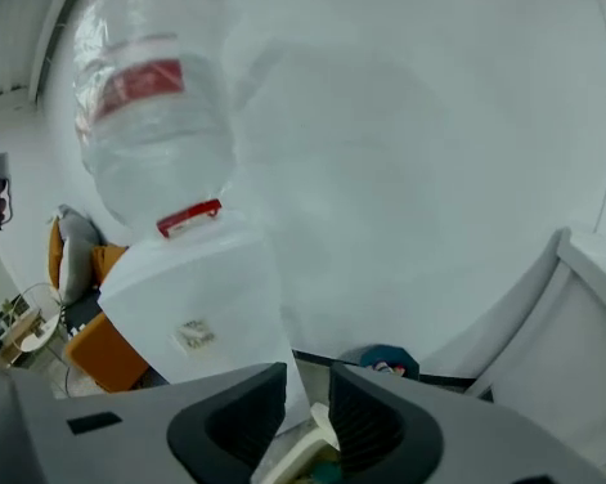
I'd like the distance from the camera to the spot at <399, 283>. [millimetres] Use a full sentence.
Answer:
From where the picture was taken, the spot at <399, 283> is about 504 mm away.
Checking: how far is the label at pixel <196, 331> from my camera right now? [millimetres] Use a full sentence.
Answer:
Measured from the camera, the label at pixel <196, 331> is 298 mm away.
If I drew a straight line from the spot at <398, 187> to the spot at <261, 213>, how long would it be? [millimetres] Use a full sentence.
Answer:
The estimated distance from the spot at <261, 213> to the spot at <398, 187> is 381 mm.
